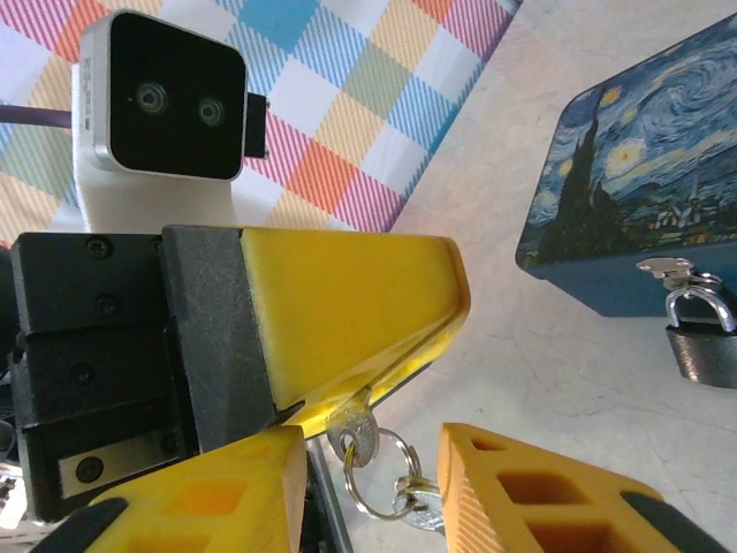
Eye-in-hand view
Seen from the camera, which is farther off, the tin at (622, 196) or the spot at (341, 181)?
The spot at (341, 181) is the more distant one.
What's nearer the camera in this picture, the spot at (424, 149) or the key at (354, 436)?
Should be the key at (354, 436).
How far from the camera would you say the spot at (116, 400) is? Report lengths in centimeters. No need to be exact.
Around 11 centimeters.
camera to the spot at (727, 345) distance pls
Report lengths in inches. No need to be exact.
Estimated at 8 inches.
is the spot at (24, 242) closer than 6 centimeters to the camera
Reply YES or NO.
NO
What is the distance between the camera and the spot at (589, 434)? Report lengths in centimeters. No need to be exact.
Approximately 26 centimeters.
